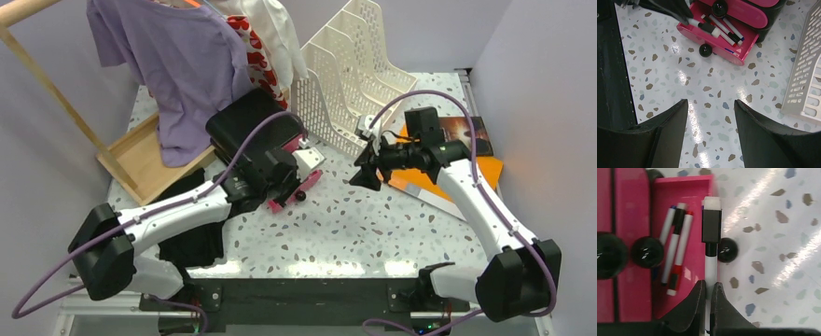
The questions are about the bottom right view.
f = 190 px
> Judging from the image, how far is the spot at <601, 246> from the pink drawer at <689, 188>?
14.9 cm.
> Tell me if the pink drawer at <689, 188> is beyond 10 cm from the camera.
Yes.
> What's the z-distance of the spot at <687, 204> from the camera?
24.6 cm.
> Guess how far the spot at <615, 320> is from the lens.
14.9 cm.
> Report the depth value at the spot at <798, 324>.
24.0 cm.
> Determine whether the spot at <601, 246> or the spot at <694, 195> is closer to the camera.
The spot at <601, 246>.
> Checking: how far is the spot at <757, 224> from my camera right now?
24.7 cm.
